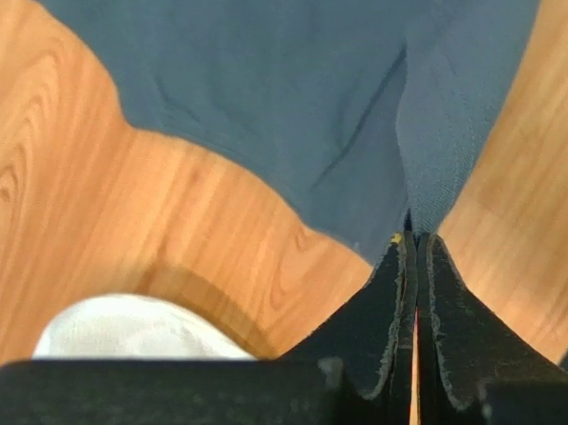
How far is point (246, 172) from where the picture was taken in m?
0.400

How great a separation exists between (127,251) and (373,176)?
7.01 inches

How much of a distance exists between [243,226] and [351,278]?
0.077 m

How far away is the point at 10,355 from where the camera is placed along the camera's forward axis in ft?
1.637

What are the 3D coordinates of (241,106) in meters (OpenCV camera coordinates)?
(-0.025, -0.066, 0.394)

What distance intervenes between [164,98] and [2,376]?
389 mm

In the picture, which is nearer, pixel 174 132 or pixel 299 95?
pixel 299 95

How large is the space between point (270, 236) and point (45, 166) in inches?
6.58

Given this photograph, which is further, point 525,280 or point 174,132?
point 174,132

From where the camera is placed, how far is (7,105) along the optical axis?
0.463 m

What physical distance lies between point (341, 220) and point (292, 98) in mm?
80

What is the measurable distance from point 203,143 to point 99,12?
0.108 m

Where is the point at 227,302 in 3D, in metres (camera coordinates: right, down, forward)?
(-0.034, 0.058, 0.421)

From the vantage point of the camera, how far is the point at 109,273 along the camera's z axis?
0.453m

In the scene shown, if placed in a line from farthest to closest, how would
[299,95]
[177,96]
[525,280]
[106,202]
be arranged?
[106,202], [177,96], [299,95], [525,280]

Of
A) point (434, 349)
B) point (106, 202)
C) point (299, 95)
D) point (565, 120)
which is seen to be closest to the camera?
point (434, 349)

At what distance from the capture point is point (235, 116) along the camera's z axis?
397 mm

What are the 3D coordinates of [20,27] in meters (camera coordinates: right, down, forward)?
(-0.170, -0.124, 0.448)

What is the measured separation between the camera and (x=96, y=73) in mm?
431

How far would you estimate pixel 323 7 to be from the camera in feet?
1.187

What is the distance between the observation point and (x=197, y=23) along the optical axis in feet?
1.299

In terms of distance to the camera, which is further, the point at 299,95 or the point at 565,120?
the point at 299,95

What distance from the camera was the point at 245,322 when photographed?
41.9 centimetres
